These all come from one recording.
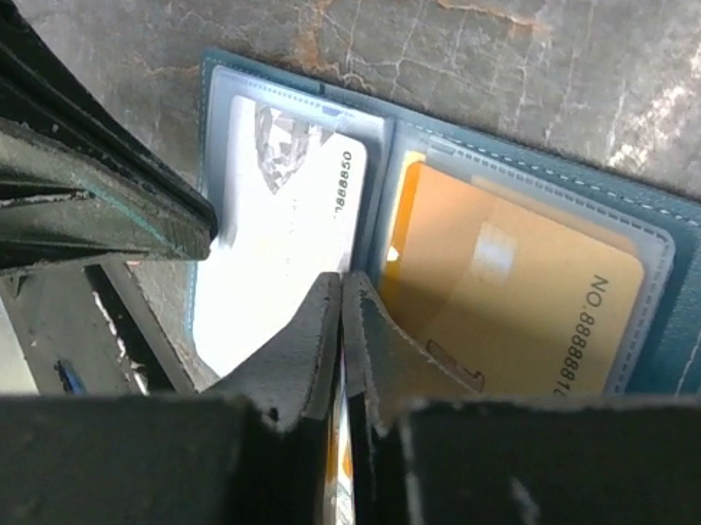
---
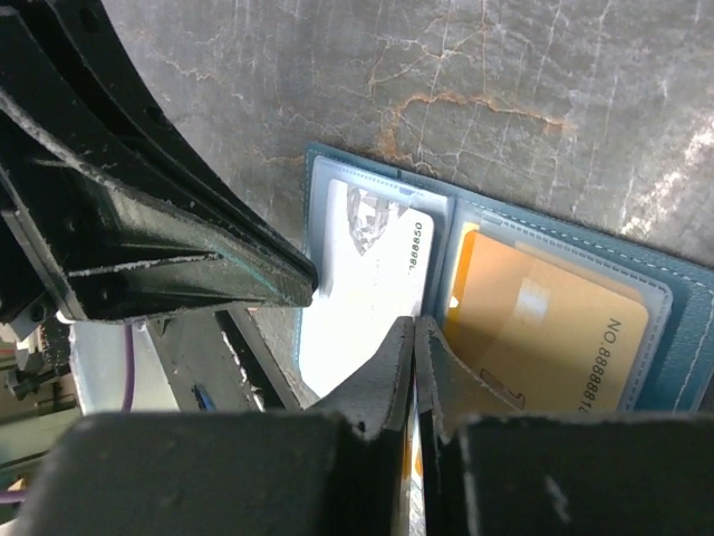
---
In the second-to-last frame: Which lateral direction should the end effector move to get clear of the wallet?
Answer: left
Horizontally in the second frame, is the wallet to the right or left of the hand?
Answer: right
